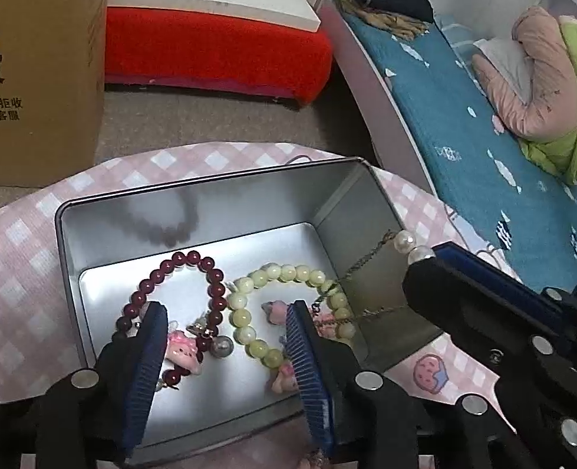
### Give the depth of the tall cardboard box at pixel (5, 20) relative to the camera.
16.7 inches

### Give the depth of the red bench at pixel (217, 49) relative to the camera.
40.7 inches

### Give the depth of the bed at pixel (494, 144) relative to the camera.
41.8 inches

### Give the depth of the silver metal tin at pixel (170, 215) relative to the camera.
5.9 inches

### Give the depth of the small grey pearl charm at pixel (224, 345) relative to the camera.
6.8 inches

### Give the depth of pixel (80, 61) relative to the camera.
23.2 inches

